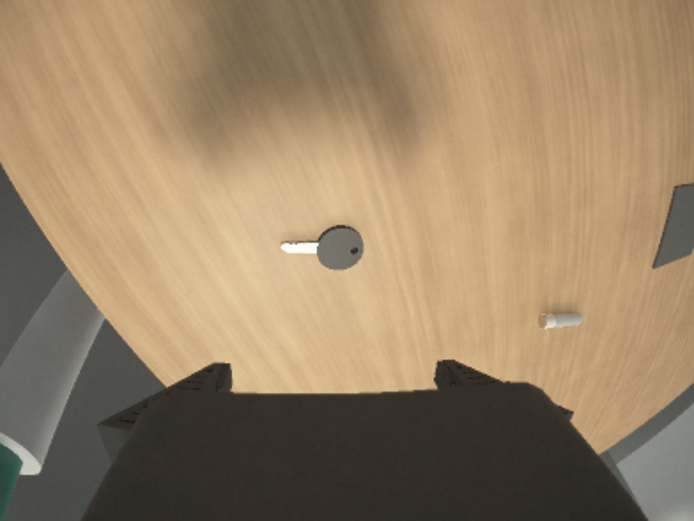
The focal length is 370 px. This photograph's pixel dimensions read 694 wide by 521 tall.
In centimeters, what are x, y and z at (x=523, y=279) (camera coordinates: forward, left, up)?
(23.6, -12.1, -1.2)

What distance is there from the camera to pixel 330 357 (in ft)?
0.772

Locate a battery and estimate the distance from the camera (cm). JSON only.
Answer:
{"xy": [560, 319], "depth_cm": 25.5}

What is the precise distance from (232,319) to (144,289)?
5.4 centimetres

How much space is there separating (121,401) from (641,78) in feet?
5.253

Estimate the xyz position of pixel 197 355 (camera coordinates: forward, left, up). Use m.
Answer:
(0.214, 0.092, -0.060)

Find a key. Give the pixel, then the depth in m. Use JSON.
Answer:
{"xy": [331, 247], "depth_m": 0.190}

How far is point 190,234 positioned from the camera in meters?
0.174

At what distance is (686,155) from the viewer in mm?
217

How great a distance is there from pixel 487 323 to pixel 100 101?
0.878 ft

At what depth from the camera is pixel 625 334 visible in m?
0.315

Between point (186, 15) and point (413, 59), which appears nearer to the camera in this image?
point (186, 15)

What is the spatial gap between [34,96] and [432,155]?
7.84 inches

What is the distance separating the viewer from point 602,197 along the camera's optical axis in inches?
8.53

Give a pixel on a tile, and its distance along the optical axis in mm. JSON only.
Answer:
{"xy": [682, 222], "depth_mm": 249}

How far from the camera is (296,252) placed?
0.617ft

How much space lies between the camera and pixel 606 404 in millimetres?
398

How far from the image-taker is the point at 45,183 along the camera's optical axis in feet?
0.463
